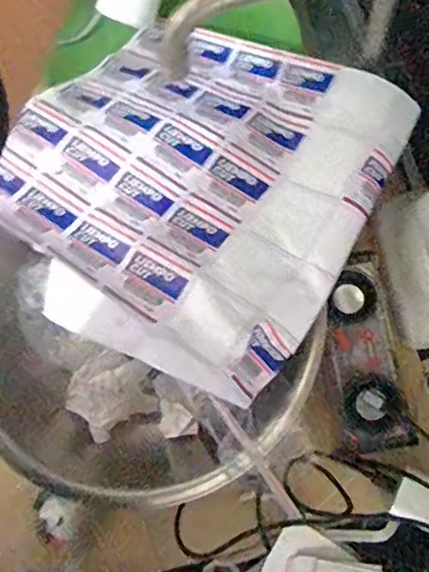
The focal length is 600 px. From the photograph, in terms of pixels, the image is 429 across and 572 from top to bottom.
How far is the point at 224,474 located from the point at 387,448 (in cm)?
14.2

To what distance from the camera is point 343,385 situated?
1.652ft

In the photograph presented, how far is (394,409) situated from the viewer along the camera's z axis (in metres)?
0.505

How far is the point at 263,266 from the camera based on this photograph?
463 mm

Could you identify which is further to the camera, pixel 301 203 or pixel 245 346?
pixel 301 203

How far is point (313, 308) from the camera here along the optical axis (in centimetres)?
44.9

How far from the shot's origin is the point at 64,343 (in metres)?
0.546

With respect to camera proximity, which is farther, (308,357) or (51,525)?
(51,525)

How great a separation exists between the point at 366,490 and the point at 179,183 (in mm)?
302

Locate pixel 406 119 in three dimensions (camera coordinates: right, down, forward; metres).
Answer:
(0.155, -0.134, 0.481)

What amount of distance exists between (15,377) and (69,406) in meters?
0.058

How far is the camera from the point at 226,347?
1.411 ft

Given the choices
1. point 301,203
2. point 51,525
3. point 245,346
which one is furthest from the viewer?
point 51,525

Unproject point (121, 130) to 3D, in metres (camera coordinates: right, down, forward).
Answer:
(-0.080, -0.133, 0.518)

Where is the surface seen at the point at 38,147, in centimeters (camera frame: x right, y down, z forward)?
(-14.9, -11.8, 51.4)

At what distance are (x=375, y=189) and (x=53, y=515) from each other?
15.43 inches

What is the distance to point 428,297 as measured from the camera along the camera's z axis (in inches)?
20.53

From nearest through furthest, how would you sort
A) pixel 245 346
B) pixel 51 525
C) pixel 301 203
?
pixel 245 346 < pixel 301 203 < pixel 51 525

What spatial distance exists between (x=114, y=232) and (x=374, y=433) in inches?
10.78

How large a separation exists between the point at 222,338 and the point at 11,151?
24.2cm

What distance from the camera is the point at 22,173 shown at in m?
0.509

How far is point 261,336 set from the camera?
0.435 metres

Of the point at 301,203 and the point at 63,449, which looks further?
the point at 63,449
